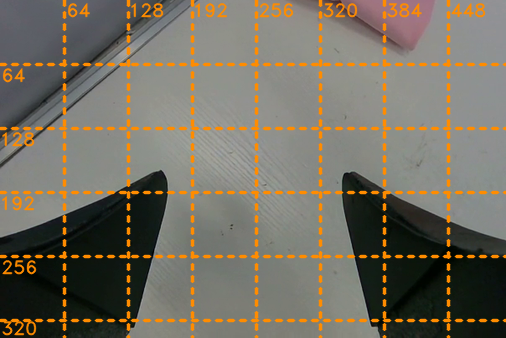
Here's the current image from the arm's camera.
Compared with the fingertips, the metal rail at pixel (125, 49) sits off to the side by 13.8 cm to the left.
